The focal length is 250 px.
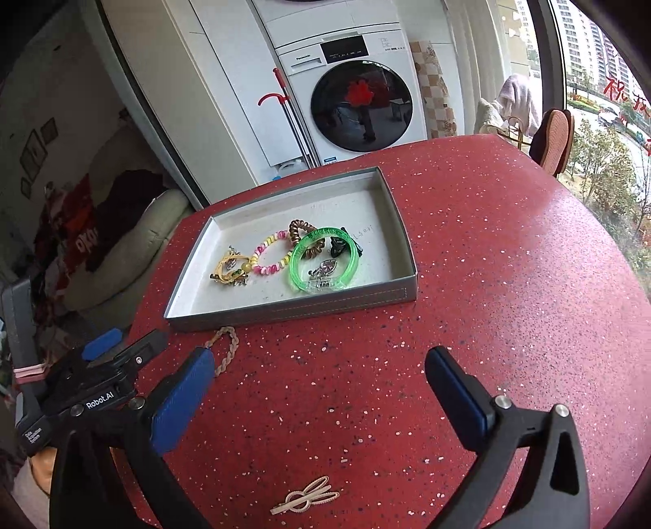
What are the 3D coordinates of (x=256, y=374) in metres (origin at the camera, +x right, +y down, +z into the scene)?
(-0.060, 0.093, 0.225)

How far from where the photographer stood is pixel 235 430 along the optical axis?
191 millimetres

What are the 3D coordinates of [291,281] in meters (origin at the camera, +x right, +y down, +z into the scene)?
(-0.031, 0.004, 0.282)

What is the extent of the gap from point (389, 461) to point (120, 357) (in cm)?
20.7

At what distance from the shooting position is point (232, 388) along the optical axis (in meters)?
0.221

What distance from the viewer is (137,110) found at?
2.191 feet

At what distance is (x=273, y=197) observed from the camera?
0.376 meters

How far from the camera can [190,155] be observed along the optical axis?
0.879 metres

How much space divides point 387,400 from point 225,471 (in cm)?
15.9

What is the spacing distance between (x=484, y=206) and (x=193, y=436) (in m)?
0.436

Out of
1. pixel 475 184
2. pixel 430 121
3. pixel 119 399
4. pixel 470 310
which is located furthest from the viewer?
pixel 430 121

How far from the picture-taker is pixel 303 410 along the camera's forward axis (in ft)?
0.619

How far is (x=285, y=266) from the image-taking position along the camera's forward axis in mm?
301

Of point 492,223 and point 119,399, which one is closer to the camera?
point 119,399

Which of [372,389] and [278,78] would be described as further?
[278,78]

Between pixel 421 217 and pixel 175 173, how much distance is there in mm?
1101

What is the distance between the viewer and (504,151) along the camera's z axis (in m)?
0.328

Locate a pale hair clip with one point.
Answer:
(305, 497)
